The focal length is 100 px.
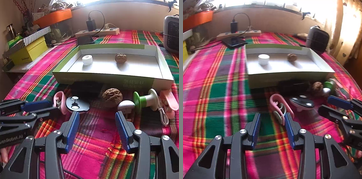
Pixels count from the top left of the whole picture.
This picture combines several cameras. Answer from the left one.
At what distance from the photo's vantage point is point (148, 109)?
13.1 cm

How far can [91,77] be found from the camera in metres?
0.174

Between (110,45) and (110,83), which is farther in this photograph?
(110,45)

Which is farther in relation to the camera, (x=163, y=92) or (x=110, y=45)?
(x=110, y=45)

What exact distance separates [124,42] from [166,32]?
17.0 cm

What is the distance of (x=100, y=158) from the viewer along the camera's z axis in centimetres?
10.2

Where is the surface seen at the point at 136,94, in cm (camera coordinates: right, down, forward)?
(6.4, 0.7, 12.1)

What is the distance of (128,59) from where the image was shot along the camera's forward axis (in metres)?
0.236

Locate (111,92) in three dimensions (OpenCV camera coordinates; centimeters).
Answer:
(3.1, 0.5, 13.8)

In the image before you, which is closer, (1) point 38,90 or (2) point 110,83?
(2) point 110,83

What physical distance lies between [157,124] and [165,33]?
294mm

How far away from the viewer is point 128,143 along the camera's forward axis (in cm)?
6.7

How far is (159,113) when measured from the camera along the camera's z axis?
11.9cm

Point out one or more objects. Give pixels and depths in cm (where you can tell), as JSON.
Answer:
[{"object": "charger", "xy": [91, 25], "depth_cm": 45.7}, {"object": "shallow white box", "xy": [109, 78], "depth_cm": 16.0}, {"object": "walnut", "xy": [121, 57], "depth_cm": 21.3}, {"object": "white cap", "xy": [87, 59], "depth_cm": 24.4}, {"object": "grey fan heater", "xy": [178, 35]}, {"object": "green-and-white spool", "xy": [144, 100], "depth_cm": 11.8}]

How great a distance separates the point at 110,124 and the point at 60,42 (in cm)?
57.5

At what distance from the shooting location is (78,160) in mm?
105

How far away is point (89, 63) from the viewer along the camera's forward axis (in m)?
0.253

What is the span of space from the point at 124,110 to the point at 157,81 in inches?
2.88
